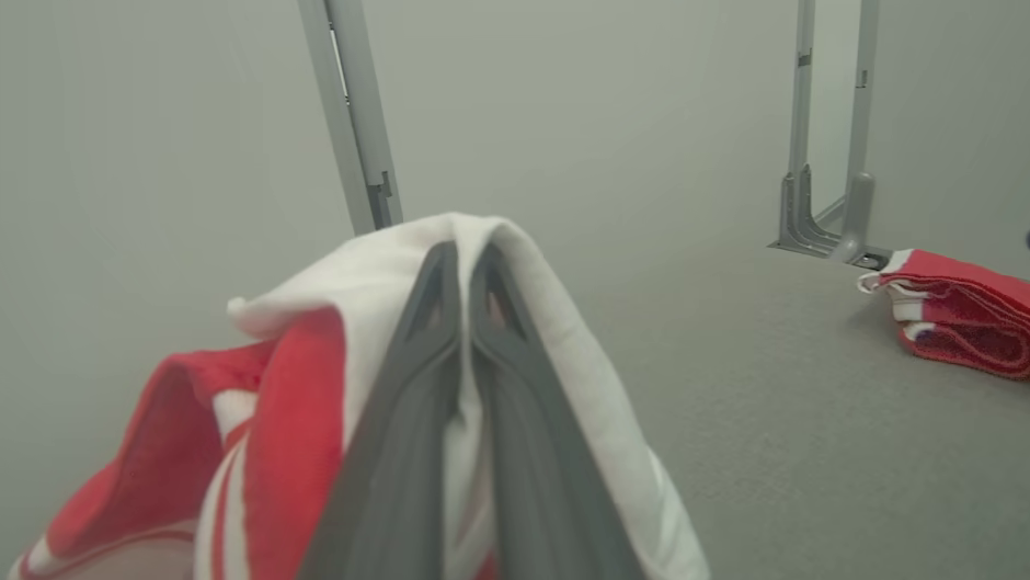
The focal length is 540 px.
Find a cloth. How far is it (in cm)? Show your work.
Position in the image: (982, 320)
Edge pixels: (992, 373), (1017, 280)
Size in the image = √((1017 − 992)² + (373 − 280)²) = 96 px
Physical size ≈ 7.0 cm
Distance from the camera = focal length × physical size ÷ size in the image = 540 × 7.0 ÷ 96 = 39.4 cm
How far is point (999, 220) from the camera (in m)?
0.88
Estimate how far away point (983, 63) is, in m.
0.83
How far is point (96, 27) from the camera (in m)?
0.48
